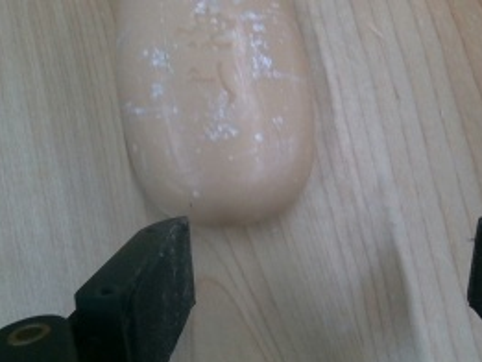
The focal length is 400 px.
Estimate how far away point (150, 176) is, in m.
0.115
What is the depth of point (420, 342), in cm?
13.1
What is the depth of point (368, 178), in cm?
13.9
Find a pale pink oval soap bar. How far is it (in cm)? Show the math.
Pixel: (213, 65)
Endpoints: (122, 112), (311, 112)
Size in the image = 311 - 122 = 189 px
Physical size ~ 5.4 cm
Distance = focal length * physical size / size in the image = 400 * 5.4 / 189 = 11.4 cm
